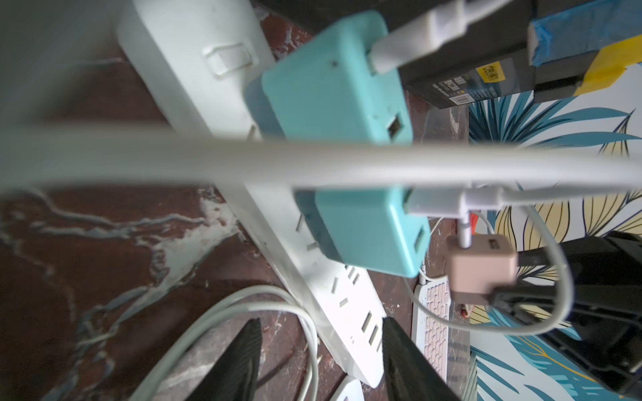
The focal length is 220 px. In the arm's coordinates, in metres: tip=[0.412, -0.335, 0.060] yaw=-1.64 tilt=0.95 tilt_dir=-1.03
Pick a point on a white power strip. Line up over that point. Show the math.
White power strip: at (195, 45)
Where the gripper would land: (279, 307)
Offset right in the image ≈ -0.046 m
Offset up in the image ≈ 0.095 m
Image right, in the arm's axes = (cos(yaw), sin(yaw)) = (cos(-1.64), sin(-1.64)) = (-0.069, -0.998)
Image up, in the arm's axes = (-sin(yaw), cos(yaw)) = (0.998, -0.069)
Move = offset right × image right + offset up × image up = -0.046 × (-0.069, -0.998) + 0.095 × (0.998, -0.069) = (0.098, 0.039) m
New position = tip + move = (0.412, -0.335) + (0.098, 0.039) = (0.510, -0.296) m
Length of the move = √(0.098² + 0.039²) = 0.105 m
Lined up before the move (within 0.02 m)? 0.105 ≥ 0.02, so no
